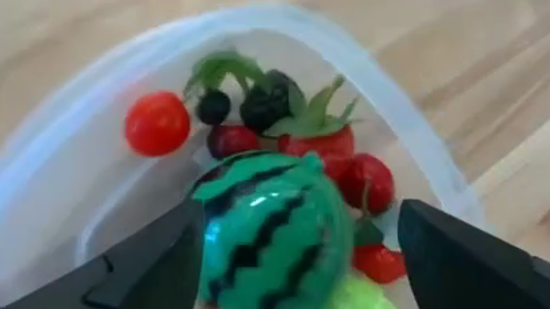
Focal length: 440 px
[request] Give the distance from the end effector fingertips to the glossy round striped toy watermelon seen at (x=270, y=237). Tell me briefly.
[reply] Around 15 mm, I'd say.
